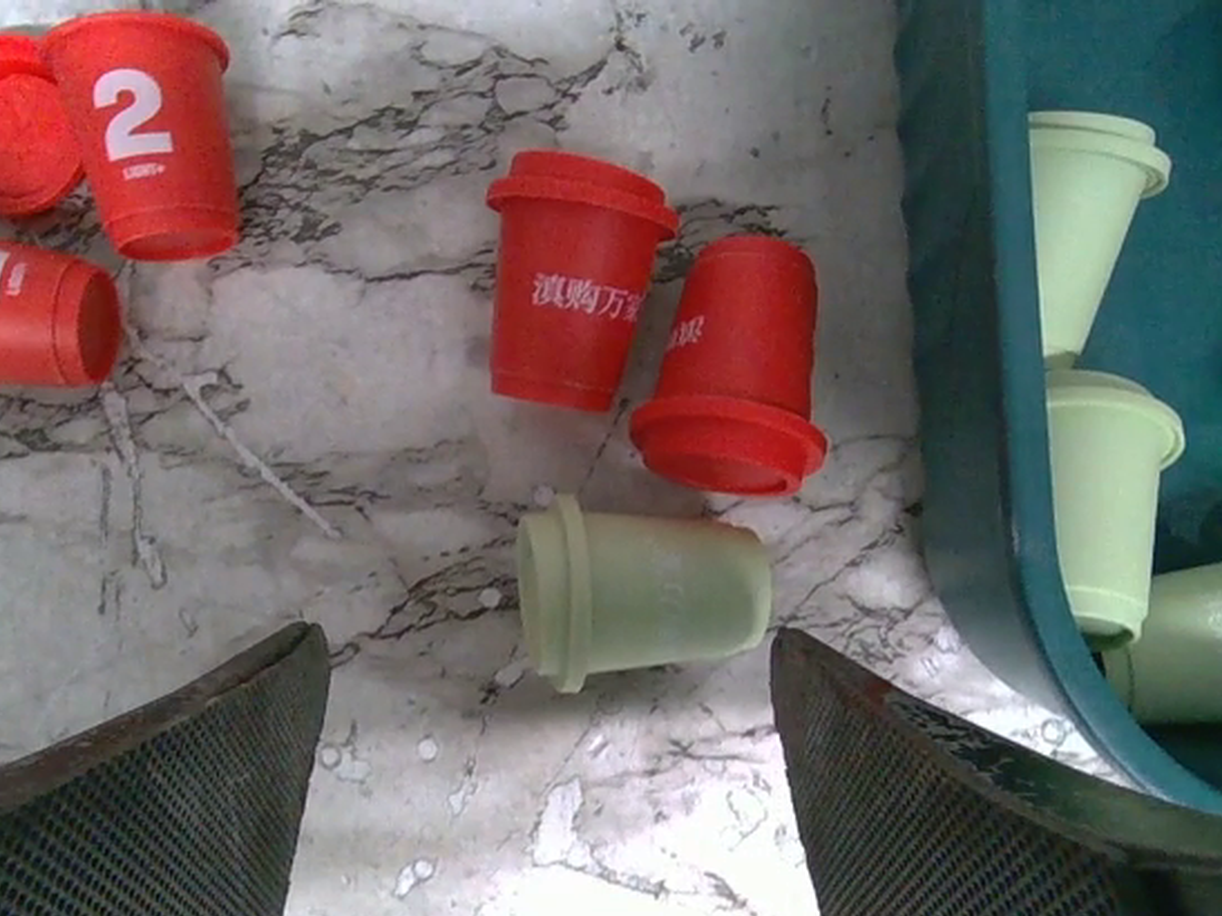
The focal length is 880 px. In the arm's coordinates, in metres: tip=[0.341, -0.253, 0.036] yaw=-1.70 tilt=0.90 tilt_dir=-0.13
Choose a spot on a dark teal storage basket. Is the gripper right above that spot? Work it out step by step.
Dark teal storage basket: pixel (1185, 322)
Where the gripper would land: (521, 638)
Error right in the picture ≈ 0.135 m
Error up in the picture ≈ 0.063 m
Picture right, in the arm's axes = (cos(yaw), sin(yaw)) = (cos(-1.70), sin(-1.70)) = (-0.129, -0.992)
Picture up, in the arm's axes = (-sin(yaw), cos(yaw)) = (0.992, -0.129)
Move = error right × picture right + error up × picture up = 0.135 × (-0.129, -0.992) + 0.063 × (0.992, -0.129) = (0.045, -0.142) m
Goal = tip + move = (0.341, -0.253) + (0.045, -0.142) = (0.386, -0.395) m
Length of the move = √(0.045² + (-0.142)²) = 0.149 m
Lined up (within 0.02 m)? 0.149 ≥ 0.02, so no
